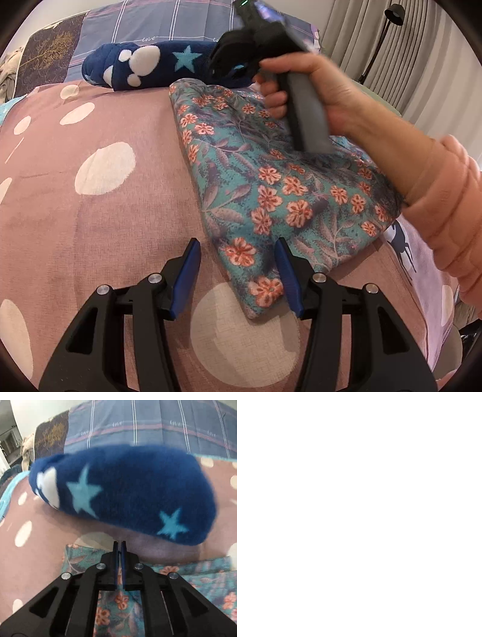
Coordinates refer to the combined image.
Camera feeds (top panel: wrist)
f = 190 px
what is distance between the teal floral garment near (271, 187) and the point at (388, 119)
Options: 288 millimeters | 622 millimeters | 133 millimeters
133 millimeters
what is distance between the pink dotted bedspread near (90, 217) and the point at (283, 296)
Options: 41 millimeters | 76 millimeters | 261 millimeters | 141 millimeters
141 millimeters
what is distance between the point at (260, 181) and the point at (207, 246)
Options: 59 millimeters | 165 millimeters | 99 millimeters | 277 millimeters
59 millimeters
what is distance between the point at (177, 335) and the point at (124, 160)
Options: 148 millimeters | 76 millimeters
148 millimeters
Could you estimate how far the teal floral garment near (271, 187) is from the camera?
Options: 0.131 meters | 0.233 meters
0.131 meters
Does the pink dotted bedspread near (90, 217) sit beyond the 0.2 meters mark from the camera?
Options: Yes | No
No
